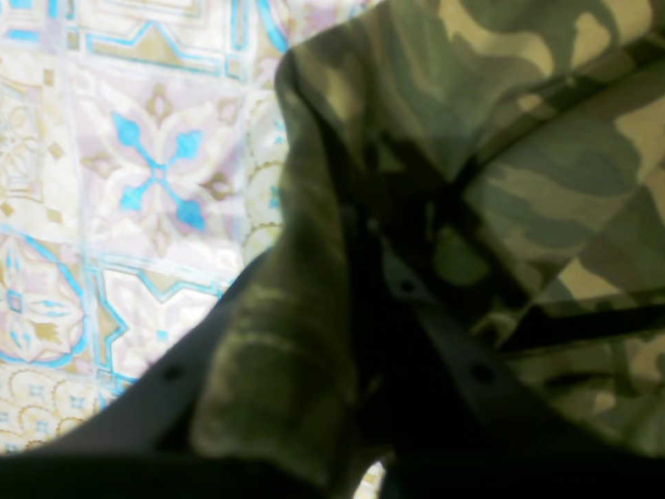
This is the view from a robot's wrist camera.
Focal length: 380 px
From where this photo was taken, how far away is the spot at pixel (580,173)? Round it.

12 centimeters

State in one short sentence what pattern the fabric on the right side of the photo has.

It has a camouflage pattern.

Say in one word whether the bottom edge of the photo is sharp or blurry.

Blurry

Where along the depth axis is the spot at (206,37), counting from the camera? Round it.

15 centimeters

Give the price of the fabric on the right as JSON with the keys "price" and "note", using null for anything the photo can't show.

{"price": null, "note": "The price can't be told from the photo."}

